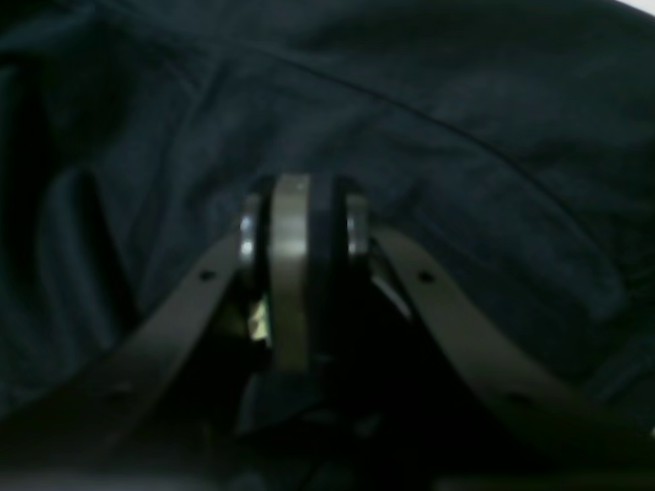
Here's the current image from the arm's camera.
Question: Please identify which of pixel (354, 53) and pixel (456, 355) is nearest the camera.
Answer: pixel (456, 355)

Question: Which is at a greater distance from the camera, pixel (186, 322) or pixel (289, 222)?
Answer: pixel (289, 222)

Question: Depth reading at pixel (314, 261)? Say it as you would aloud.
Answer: nine centimetres

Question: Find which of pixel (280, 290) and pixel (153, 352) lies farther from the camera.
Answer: pixel (280, 290)

